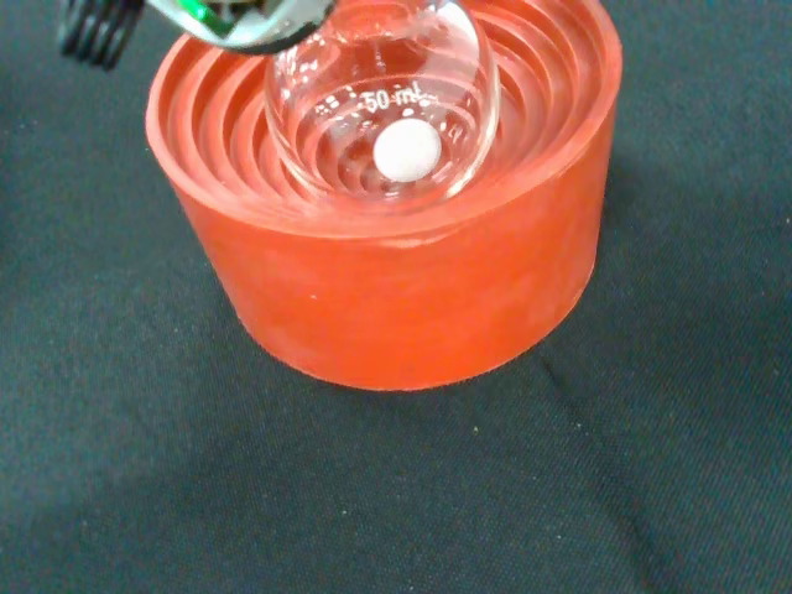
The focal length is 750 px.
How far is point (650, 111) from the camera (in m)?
0.21
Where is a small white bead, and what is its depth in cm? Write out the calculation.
Location: (406, 147)
Edges: (374, 150), (441, 150)
Apparent size = 441 − 374 = 67 px
Real size ≈ 1.3 cm
Distance = focal length × real size / apparent size = 750 × 1.3 / 67 = 14.6 cm
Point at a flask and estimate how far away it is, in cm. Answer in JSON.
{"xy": [385, 107], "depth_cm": 14.3}
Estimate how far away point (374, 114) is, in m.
0.14
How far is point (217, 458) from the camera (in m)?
0.16
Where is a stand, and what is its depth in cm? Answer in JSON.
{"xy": [396, 298], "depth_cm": 13.9}
